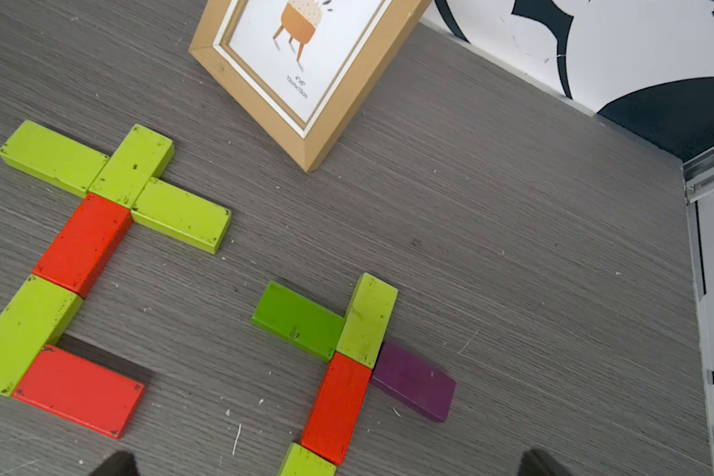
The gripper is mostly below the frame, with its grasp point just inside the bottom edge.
sideways alignment to the red block seen at (69, 386)	15.1cm left
depth to the lime green block seen at (41, 308)	23.0cm
the purple block seen at (405, 377) left/right of gripper	Right
the lime green block seen at (41, 308) left or right of hand	Left
